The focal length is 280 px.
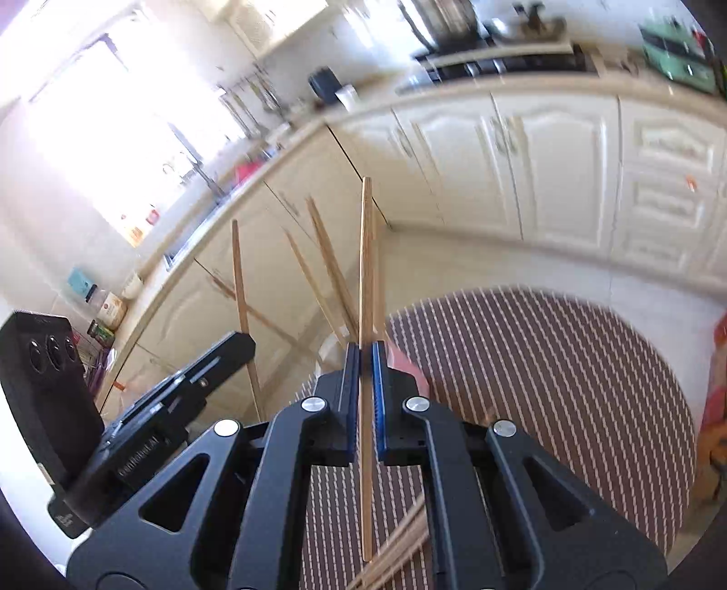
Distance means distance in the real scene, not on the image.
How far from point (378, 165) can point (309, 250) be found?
0.520 metres

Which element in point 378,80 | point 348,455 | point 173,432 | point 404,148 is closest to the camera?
point 348,455

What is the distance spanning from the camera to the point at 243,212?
1.044 m

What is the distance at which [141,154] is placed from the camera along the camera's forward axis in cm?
110.0

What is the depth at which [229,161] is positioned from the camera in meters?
1.408

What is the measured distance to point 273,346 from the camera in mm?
1299

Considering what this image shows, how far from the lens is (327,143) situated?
4.033ft

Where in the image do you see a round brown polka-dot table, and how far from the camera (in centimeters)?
(568, 363), 24.3 centimeters

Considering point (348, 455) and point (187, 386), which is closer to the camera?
point (348, 455)

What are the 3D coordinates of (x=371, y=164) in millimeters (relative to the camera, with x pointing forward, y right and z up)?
(1257, 32, 553)

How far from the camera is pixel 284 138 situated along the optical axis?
4.321ft

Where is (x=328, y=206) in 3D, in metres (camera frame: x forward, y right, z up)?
(1.334, -0.179, 0.364)

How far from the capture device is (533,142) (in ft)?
2.188

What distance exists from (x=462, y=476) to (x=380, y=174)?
1.343 metres

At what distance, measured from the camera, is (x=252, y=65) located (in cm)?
128.1

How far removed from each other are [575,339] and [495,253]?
1037 mm

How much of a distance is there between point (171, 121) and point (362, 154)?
1.202 m

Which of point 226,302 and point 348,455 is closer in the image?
point 348,455
